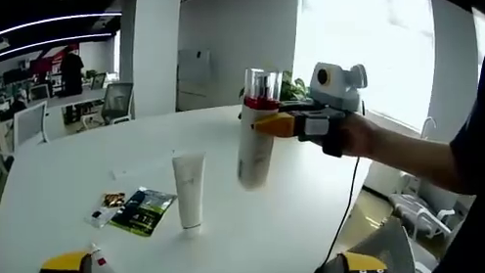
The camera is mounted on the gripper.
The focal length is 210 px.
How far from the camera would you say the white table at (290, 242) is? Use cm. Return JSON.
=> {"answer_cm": 41.0}
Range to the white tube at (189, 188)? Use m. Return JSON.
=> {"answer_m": 0.355}
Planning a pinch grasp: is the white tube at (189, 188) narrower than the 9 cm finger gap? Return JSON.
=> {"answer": true}
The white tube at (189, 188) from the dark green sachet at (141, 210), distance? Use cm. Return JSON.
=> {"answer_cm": 19.3}
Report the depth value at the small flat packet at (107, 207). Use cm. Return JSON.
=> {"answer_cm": 46.6}
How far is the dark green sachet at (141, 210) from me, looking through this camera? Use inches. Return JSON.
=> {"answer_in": 18.6}
